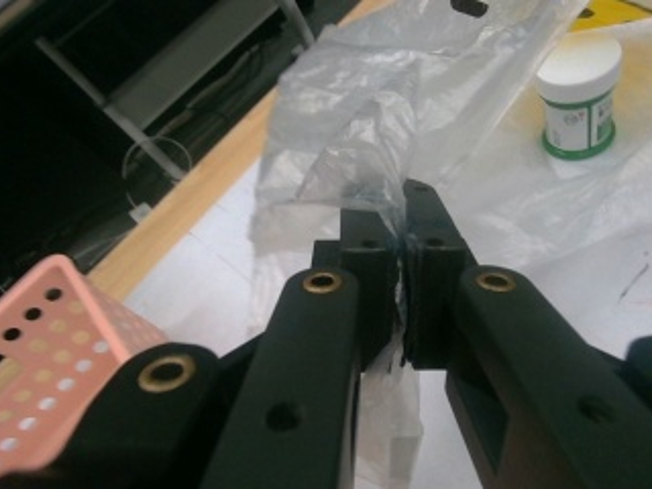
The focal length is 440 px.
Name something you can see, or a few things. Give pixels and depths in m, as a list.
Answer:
- green label (577, 96): 0.208 m

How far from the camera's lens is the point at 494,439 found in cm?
7.0

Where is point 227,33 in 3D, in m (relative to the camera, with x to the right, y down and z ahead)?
(-0.355, -0.765, 1.634)

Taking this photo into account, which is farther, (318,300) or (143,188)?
(143,188)

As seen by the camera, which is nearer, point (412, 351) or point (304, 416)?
point (304, 416)

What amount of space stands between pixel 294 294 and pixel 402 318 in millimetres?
29

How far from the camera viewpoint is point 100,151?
153.7 centimetres

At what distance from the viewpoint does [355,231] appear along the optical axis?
0.097m

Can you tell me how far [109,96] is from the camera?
146.2cm

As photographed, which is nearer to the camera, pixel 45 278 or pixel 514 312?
pixel 514 312

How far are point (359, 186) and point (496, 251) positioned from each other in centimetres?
14.0

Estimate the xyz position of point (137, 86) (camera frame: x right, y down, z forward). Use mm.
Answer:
(-619, -522, 1512)

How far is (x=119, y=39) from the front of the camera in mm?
1437

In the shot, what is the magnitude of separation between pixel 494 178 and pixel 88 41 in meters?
1.491

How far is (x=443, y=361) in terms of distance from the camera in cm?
9.0

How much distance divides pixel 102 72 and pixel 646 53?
1526 mm

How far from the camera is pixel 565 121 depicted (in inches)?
8.79

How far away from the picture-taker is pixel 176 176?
5.300 ft
